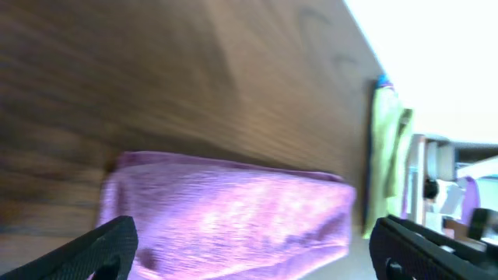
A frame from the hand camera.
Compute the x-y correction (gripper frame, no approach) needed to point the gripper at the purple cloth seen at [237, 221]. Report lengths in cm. Move 0.9 cm to the left and 6.3 cm down.
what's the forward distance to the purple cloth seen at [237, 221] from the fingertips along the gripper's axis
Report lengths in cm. 7.0 cm in the pointing direction.
